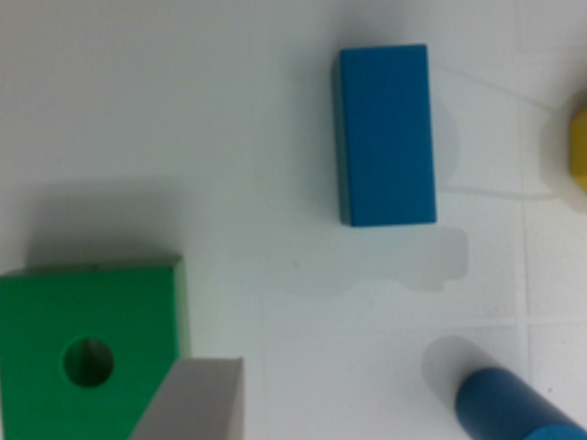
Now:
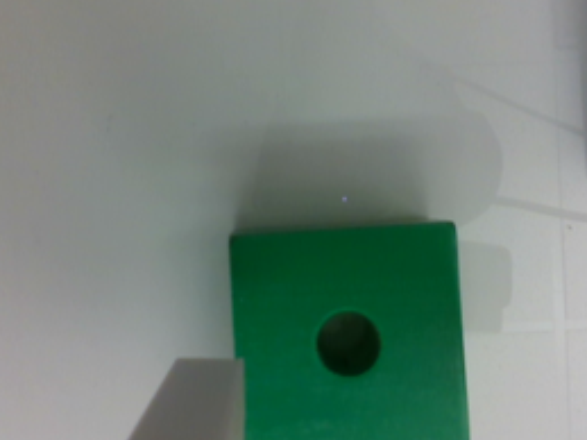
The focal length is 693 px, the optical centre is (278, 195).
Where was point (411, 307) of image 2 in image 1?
[137, 333]
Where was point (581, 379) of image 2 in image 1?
[305, 387]
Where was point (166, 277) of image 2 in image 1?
out of view
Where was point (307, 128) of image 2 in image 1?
[84, 183]
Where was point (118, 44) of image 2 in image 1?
out of view
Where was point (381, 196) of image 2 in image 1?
[145, 239]
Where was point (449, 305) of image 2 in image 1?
[167, 331]
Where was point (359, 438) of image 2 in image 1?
[96, 436]
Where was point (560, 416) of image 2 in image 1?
[288, 417]
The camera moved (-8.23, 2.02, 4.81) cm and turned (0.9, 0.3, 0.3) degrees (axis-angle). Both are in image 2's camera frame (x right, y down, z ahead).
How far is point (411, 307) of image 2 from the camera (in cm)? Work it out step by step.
Match in image 1: (137, 333)
Lens distortion: small
Corrected for the turn = (137, 333) rotated by (-0.9, -0.3, -0.3) degrees = (134, 345)
Disparity in x = 134 − 411 = -277 px
Pixels from centre = 134 − 278 = -144 px
Depth = (focal length × move right − pixels from centre × move ahead) / disparity = (693 × (-8.23) − (-144) × 4.81) / (-277) = (-5703.39 − (-692.64)) / (-277) = -5010.75 / (-277) = 18.1 cm
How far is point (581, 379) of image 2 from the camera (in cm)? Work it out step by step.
Match in image 1: (305, 387)
Lens distortion: small
Corrected for the turn = (305, 387) rotated by (-0.9, -0.3, -0.3) degrees = (303, 399)
Disparity in x = 303 − 581 = -278 px
Pixels from centre = 303 − 278 = 25 px
Depth = (focal length × move right − pixels from centre × move ahead) / disparity = (693 × (-8.23) − 25 × 4.81) / (-278) = (-5703.39 − 120.25) / (-278) = -5823.64 / (-278) = 20.9 cm
